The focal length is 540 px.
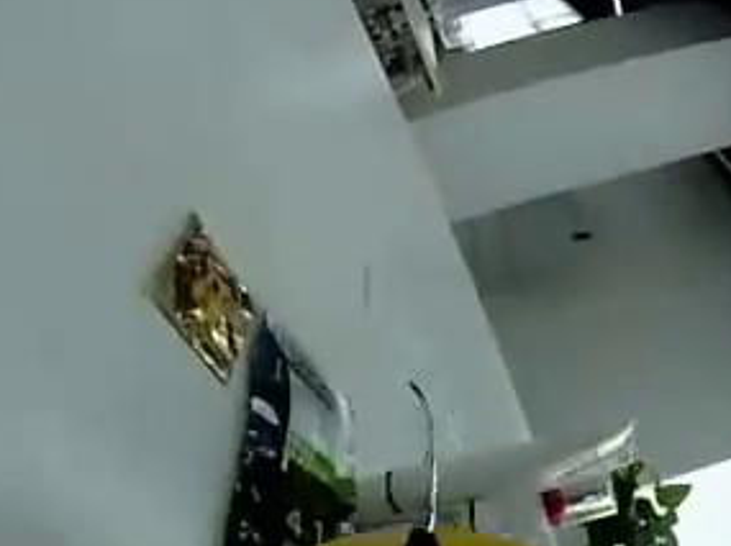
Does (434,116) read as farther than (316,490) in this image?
Yes

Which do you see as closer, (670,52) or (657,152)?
(670,52)

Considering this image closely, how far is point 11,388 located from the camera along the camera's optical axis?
13.2cm

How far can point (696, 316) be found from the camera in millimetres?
2625

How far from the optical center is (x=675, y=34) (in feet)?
7.51

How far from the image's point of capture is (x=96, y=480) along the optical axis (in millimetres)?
152

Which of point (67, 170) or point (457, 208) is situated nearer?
point (67, 170)

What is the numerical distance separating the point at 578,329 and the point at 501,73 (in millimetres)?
1483

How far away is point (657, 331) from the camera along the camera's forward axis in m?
2.67

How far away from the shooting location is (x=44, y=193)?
0.17m

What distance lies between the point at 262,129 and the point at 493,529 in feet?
0.97

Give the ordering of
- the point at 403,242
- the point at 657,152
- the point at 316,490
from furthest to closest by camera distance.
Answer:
the point at 657,152, the point at 403,242, the point at 316,490

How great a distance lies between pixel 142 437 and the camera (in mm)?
179

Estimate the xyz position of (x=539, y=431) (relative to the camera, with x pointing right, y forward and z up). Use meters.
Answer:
(0.886, 2.602, -0.821)

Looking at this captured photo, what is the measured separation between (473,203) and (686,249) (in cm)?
138.7

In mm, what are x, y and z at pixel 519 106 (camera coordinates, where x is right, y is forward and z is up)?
(752, 2527, 831)

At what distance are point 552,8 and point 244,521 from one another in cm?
540.2

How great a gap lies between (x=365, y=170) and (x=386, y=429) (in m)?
0.30

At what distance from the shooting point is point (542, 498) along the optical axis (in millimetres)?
298

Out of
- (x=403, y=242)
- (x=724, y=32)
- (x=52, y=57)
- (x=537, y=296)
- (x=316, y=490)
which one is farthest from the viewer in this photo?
(x=537, y=296)

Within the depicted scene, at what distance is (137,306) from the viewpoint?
20.0 cm

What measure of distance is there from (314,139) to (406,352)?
0.23 meters

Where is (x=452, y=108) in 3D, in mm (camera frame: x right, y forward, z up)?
(421, 2574, 813)
